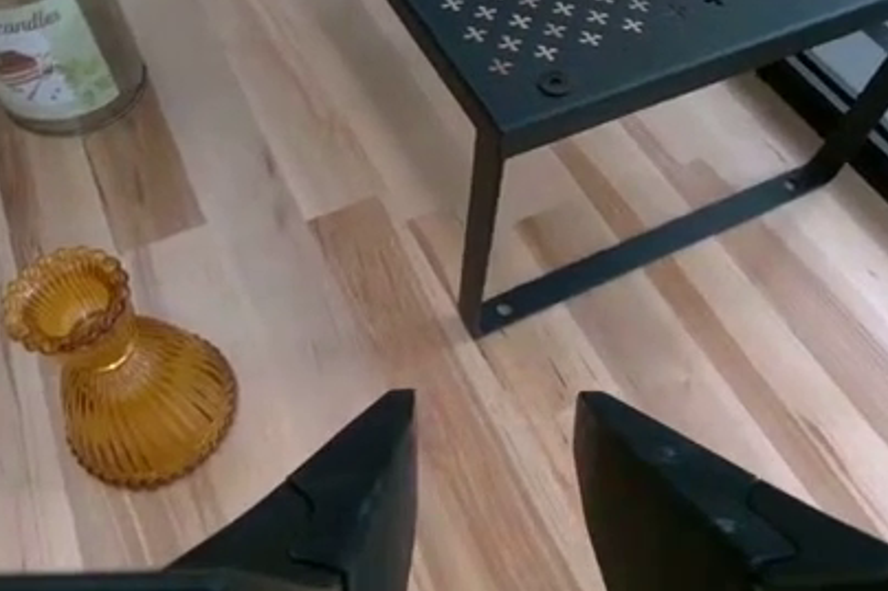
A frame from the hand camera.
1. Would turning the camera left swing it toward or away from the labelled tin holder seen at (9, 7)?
toward
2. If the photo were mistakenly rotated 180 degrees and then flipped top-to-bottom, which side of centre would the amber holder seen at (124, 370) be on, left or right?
right
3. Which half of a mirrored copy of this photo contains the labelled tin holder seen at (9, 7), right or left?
right
